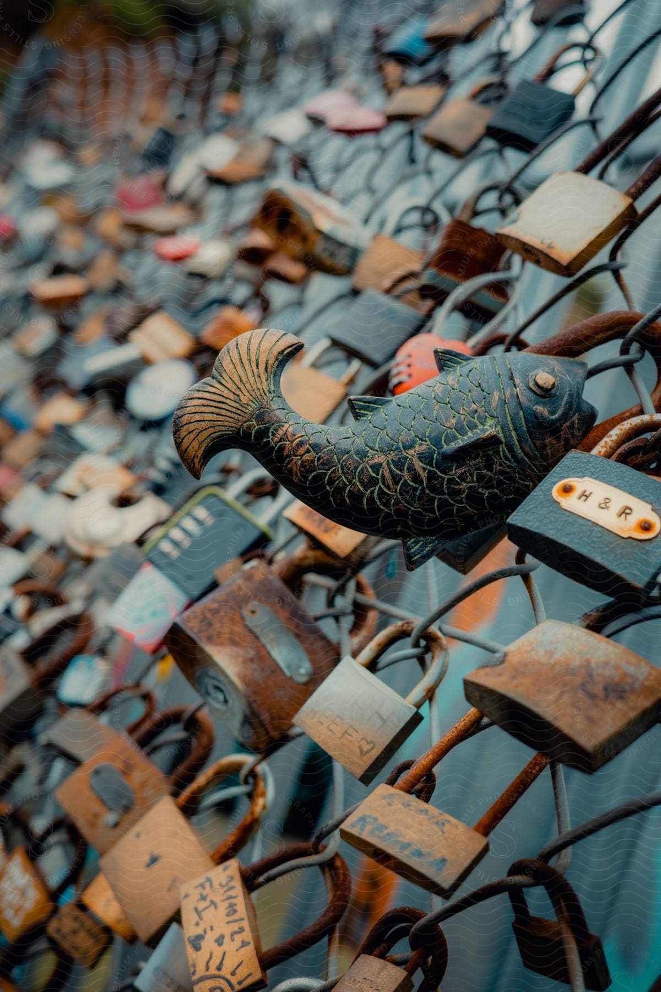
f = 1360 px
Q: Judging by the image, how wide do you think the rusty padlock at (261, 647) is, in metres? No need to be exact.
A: 0.06 m
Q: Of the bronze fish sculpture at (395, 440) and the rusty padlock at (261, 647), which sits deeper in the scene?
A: the rusty padlock
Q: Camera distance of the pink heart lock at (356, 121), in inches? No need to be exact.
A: 31 in
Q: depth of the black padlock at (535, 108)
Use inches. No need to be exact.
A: 23 in
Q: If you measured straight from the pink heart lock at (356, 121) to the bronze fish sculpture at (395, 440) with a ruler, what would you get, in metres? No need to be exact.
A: 0.45 m
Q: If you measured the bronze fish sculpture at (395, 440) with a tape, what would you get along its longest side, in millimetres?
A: 111 mm
